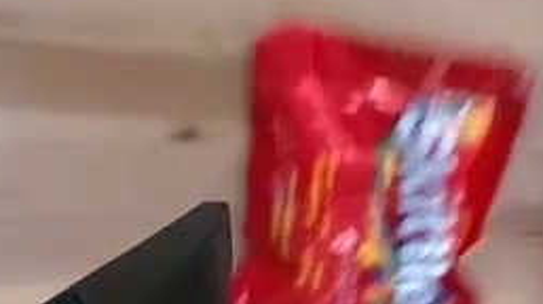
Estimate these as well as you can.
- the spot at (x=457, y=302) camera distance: 18.0 centimetres
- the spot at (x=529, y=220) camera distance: 19.0 centimetres
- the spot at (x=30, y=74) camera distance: 16.3 centimetres
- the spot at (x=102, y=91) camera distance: 16.6 centimetres
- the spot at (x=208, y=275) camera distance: 9.2 centimetres
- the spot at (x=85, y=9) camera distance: 16.1 centimetres
